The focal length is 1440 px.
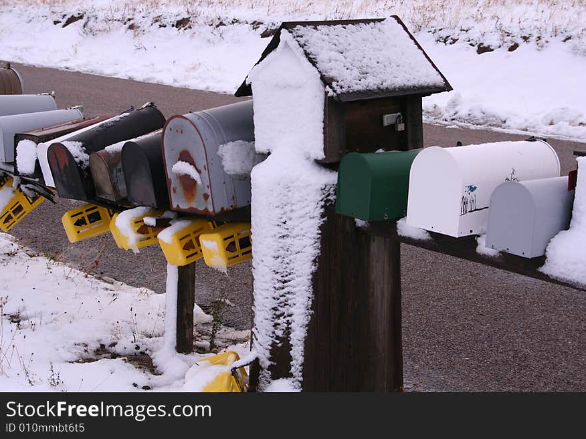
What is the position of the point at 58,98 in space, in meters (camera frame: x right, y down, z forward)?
(-3.38, -1.75, 20.77)

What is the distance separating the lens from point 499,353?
7.20m

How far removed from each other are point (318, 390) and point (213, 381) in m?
0.42

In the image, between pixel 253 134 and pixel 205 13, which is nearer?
pixel 253 134

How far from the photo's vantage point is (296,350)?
15.9ft

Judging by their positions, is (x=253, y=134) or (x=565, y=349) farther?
(x=565, y=349)

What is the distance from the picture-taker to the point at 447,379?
6.73 m

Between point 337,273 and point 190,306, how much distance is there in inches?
86.6

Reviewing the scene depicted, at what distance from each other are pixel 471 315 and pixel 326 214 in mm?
3716

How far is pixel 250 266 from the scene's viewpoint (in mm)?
9781

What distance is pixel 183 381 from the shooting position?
631 cm

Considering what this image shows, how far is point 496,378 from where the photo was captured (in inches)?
263

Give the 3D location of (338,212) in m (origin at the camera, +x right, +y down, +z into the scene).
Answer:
(0.14, -0.02, 4.32)

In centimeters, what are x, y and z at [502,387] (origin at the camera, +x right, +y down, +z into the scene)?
(95, 76, 651)

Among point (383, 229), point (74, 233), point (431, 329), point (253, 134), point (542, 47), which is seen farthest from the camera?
point (542, 47)

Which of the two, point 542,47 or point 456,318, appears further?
point 542,47

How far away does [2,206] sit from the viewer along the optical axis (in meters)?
7.32

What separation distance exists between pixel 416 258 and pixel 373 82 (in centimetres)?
565

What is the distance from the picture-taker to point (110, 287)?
880 cm

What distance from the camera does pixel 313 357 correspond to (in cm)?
481

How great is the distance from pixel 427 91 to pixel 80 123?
2331 millimetres

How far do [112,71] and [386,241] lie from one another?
21.4m

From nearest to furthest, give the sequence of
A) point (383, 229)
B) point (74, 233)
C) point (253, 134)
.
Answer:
point (383, 229) → point (253, 134) → point (74, 233)
